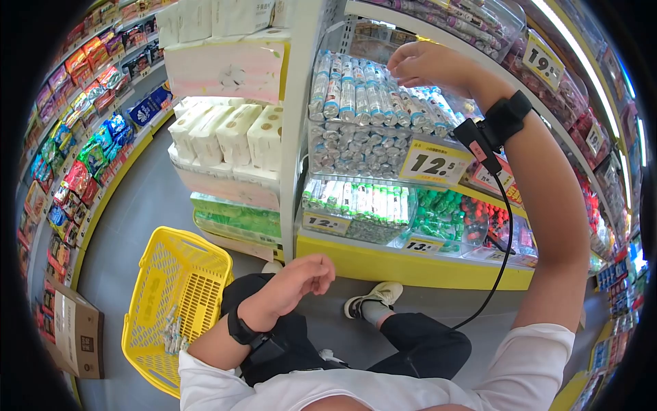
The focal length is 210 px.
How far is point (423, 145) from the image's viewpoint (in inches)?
8.83

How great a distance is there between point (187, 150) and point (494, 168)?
55.3cm

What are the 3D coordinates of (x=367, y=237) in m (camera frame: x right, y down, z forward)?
(0.077, 0.060, 0.515)

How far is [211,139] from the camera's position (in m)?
0.340

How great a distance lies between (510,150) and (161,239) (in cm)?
82.9

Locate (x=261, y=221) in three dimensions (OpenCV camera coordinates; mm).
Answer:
(-230, 24, 617)

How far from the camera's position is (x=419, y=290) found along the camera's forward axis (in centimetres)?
87.1

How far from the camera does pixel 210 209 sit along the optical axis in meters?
0.579

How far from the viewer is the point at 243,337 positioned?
248mm

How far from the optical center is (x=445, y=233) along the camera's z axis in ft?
1.852

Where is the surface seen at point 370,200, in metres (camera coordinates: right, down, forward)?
(0.073, -0.029, 0.453)

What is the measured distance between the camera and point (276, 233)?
0.631m

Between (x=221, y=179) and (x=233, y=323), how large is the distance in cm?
31.8

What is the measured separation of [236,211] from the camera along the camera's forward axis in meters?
0.584

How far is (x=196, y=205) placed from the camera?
0.571 m

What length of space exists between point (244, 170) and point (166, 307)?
62.9 centimetres

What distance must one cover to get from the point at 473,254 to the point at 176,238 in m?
0.964

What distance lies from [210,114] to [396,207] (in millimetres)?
463
